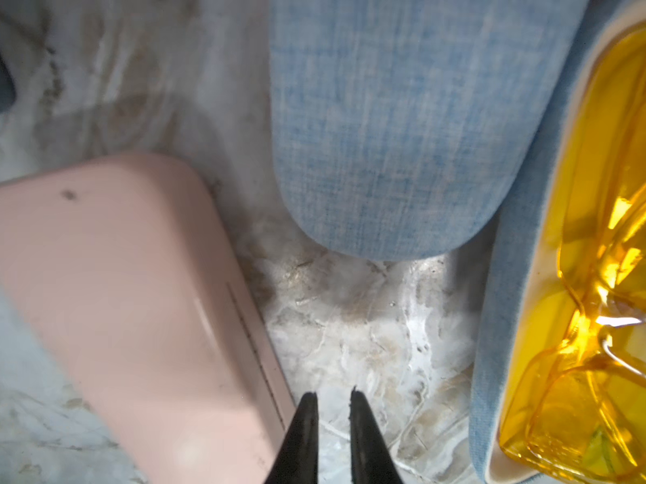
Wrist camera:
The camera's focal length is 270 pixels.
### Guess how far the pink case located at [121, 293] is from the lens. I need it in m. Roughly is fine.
0.09

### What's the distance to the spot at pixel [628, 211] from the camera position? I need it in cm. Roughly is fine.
8

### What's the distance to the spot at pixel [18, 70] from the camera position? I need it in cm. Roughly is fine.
10

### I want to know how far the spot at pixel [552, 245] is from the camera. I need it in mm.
89

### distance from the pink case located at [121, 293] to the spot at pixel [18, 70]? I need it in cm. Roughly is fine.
8

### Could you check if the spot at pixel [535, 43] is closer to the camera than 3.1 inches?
Yes

